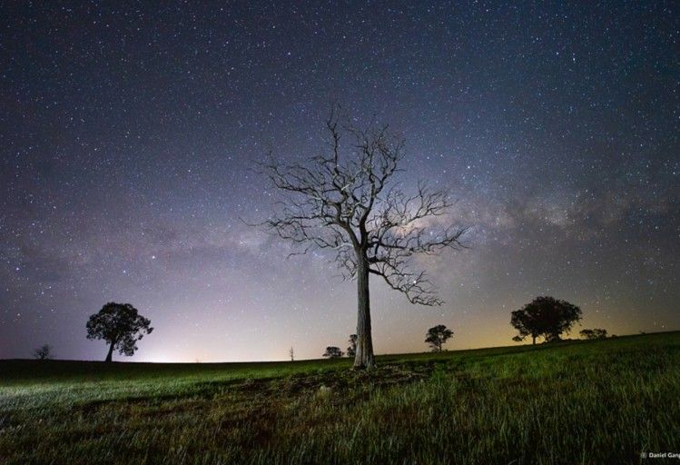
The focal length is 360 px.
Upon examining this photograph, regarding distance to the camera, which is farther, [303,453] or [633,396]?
[633,396]

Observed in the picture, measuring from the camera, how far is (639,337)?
110 ft

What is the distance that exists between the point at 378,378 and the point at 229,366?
39.8m

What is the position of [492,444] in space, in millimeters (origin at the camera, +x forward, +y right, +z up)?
(3102, 1327, -1845)

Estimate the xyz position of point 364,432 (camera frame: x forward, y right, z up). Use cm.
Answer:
(403, 28, -226)

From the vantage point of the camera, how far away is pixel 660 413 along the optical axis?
3580 millimetres

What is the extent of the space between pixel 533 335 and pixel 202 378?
7617 cm

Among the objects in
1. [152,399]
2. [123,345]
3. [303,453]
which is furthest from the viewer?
[123,345]

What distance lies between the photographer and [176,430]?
496 cm

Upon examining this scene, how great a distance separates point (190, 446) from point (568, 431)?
3.99m

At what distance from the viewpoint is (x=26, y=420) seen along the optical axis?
6.98 m

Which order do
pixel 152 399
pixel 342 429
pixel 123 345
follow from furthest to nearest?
pixel 123 345
pixel 152 399
pixel 342 429

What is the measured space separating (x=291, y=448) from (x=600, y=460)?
8.71 ft

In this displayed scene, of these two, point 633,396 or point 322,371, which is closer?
point 633,396

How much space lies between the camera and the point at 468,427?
384 cm

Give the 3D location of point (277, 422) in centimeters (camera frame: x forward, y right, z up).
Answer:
(522, -92, -279)

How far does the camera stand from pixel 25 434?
208 inches

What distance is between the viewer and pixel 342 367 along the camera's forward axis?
2197 cm

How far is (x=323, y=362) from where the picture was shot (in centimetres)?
3769

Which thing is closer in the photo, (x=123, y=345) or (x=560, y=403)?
(x=560, y=403)

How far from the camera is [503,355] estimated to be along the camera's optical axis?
2295 cm

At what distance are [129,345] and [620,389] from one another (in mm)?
87450

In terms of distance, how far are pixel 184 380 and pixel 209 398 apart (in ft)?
32.9
